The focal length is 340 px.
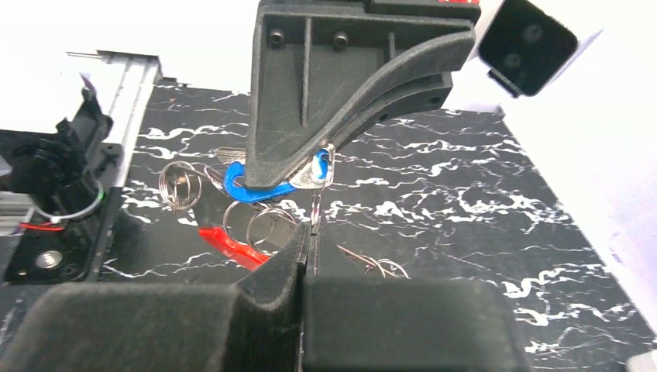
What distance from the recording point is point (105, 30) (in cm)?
54.5

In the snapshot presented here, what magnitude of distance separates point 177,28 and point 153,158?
249 millimetres

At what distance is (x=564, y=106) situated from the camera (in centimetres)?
63.1

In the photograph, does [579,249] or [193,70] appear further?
[193,70]

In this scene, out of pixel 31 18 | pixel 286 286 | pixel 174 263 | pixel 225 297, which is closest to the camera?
pixel 225 297

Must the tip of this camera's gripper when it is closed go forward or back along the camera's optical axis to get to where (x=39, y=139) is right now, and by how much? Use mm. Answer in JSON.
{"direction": "forward", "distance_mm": 135}

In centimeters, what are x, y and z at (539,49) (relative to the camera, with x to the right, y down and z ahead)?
(10.2, -6.8, 16.1)

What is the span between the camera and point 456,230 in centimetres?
50.1

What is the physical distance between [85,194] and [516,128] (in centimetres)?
77.2

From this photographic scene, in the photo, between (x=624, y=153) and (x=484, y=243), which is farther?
(x=624, y=153)

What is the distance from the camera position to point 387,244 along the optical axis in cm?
45.7

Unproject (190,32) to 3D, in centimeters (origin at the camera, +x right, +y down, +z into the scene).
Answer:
(-23.6, -26.7, 57.0)

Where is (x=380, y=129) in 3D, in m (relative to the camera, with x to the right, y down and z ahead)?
(0.093, -0.110, 0.614)

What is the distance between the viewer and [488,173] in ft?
1.982

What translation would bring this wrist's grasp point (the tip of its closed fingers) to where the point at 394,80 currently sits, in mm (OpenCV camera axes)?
(38, -67, 3)

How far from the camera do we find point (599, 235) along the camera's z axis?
22.15 inches

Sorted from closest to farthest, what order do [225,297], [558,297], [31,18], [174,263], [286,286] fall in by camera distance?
1. [225,297]
2. [286,286]
3. [174,263]
4. [558,297]
5. [31,18]

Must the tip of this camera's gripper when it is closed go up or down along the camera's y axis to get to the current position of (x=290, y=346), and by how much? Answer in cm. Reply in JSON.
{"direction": "down", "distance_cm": 1.8}

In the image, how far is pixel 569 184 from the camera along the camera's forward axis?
24.29 inches

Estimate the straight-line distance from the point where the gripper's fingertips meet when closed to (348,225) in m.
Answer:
0.317

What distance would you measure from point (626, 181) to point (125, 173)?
2.454 ft

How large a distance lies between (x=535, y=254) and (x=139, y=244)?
546 millimetres

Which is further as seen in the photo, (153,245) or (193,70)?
(193,70)

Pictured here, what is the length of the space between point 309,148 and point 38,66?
249 mm

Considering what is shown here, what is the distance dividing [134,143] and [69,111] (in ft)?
0.629

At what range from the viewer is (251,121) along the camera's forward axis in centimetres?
14.5

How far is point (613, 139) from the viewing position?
549 mm
